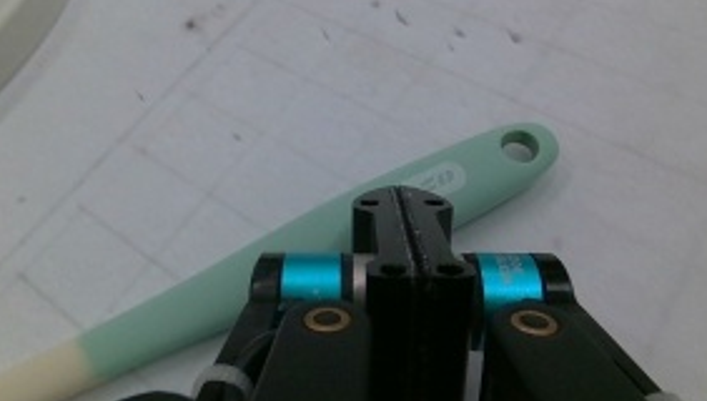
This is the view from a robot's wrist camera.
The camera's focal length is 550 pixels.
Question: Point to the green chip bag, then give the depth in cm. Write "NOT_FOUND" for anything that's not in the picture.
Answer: NOT_FOUND

Question: How far into the scene is the spatula at [226, 294], counting from the camera? Round it. Answer in a sentence. Write "NOT_FOUND" for anything that's not in the picture.
Answer: That's 10 cm.

Question: Looking at this photo, is the surface at [191, 31] farther from the camera than the surface at [700, 334]? Answer yes or no.
Answer: Yes.

